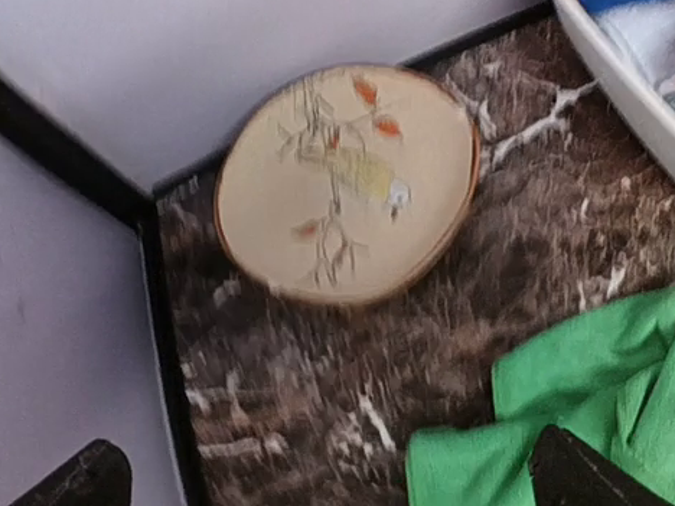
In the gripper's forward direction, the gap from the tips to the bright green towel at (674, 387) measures 0.08 m.
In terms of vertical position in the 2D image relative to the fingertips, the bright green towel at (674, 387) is further up.
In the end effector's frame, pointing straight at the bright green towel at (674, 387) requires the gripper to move down.
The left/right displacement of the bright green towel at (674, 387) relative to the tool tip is 0.18 m right.
